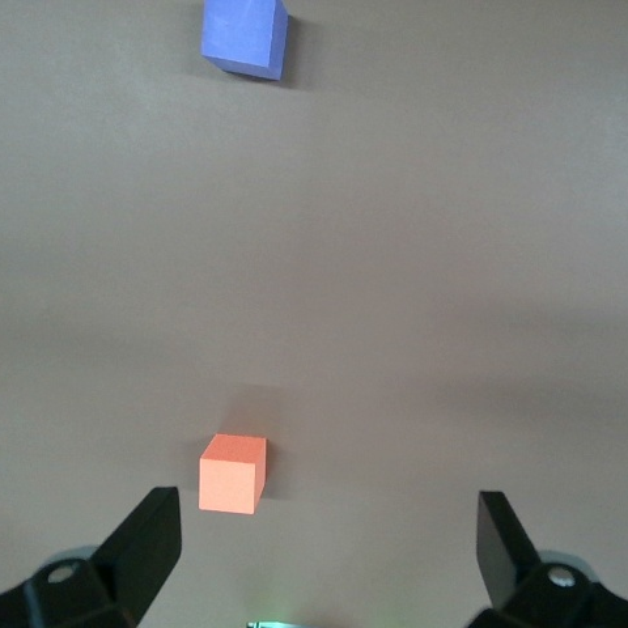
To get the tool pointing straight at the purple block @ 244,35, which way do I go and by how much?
You'd go 0.092 meters to the left and 0.267 meters up.
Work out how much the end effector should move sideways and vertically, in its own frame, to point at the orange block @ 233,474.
In the gripper frame, pointing the fingers straight at the orange block @ 233,474 calls for a shift of 0.130 meters to the left and 0.155 meters down.
